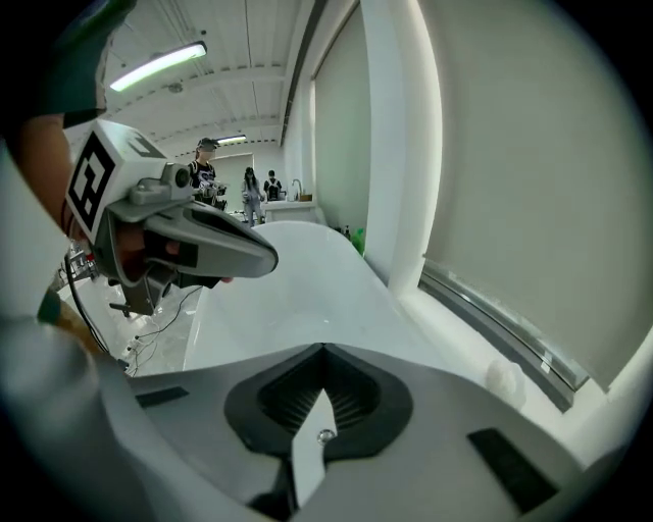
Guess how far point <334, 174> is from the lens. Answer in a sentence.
Looking through the camera, point <334, 174> is about 126 centimetres away.
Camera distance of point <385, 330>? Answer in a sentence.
In this image, the depth of point <385, 330> is roughly 46 centimetres.
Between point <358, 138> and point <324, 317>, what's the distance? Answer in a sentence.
The segment joining point <358, 138> and point <324, 317> has a length of 115 centimetres.
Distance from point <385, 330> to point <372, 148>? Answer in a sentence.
The actual distance between point <372, 148> and point <385, 330> is close to 69 centimetres.
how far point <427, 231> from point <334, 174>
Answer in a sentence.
The estimated distance from point <334, 174> to point <427, 231> is 104 centimetres.
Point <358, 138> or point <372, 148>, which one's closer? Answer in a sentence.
The nearer to the camera, of point <372, 148> and point <358, 138>, is point <372, 148>.
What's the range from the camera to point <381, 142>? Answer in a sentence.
The camera's distance to point <381, 142> comes out to 48 centimetres.
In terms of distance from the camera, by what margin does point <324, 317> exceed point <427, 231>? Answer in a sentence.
Seen from the camera, point <324, 317> lies further off than point <427, 231> by about 30 centimetres.
